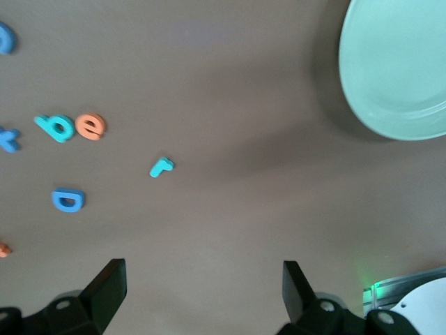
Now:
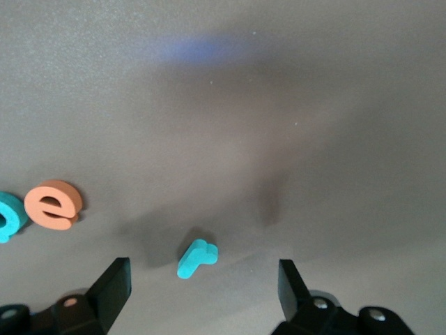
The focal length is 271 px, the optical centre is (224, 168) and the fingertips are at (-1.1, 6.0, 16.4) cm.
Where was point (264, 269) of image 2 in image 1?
[202, 180]
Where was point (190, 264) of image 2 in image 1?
[157, 169]
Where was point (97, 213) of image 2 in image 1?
[112, 134]
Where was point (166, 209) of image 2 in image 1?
[148, 137]
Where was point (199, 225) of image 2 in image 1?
[165, 149]
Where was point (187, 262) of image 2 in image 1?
[156, 168]
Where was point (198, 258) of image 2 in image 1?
[162, 166]
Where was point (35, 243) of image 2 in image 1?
[76, 145]
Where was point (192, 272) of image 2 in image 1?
[158, 173]
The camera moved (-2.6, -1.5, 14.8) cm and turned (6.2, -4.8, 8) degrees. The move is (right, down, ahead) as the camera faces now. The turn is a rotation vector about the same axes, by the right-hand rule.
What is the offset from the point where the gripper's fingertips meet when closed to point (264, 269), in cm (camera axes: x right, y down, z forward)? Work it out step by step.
Same point in image 1: (202, 180)
Lens distortion: small
With the camera's turn undone = (202, 180) rotated by (-6.2, 4.8, -8) degrees = (229, 211)
Parallax in y = 211 - 269 = -58 px
Pixels from centre = 211 - 168 = 43 px
Depth = (focal length * move down - pixels from centre * move ahead) / parallax = (271 * (-1.5) - 43 * 14.8) / (-58) = (-406.5 - 636.4) / (-58) = -1042.9 / (-58) = 18.0 cm
Right of the camera = (x - centre x) * depth / focal length = (264 - 224) * 18.0 / 271 = 2.7 cm
Down from the camera = (y - centre y) * depth / focal length = (269 - 168) * 18.0 / 271 = 6.7 cm
Offset = (right, down, depth) - fingertips = (2.7, 6.7, 18.0) - (-1.1, 6.0, 16.4) = (3.8, 0.7, 1.6) cm
Would the fingertips close on that exact spot? maybe
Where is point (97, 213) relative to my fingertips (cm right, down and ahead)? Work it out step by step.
Same point in image 1: (112, 134)
Lens distortion: small
With the camera's turn undone = (112, 134) rotated by (-6.2, 4.8, -8) degrees = (137, 178)
Parallax in x = 137 - 97 = 40 px
Pixels from centre = 137 - 224 = -87 px
Depth = (focal length * move right - pixels from centre * move ahead) / parallax = (271 * (-2.6) - (-87) * 14.8) / 40 = (-704.6 - (-1287.6)) / 40 = 583 / 40 = 14.6 cm
Right of the camera = (x - centre x) * depth / focal length = (97 - 224) * 14.6 / 271 = -6.8 cm
Down from the camera = (y - centre y) * depth / focal length = (213 - 168) * 14.6 / 271 = 2.4 cm
Offset = (right, down, depth) - fingertips = (-6.8, 2.4, 14.6) - (-1.1, 6.0, 16.4) = (-5.7, -3.6, -1.8) cm
Would the fingertips close on that exact spot? no
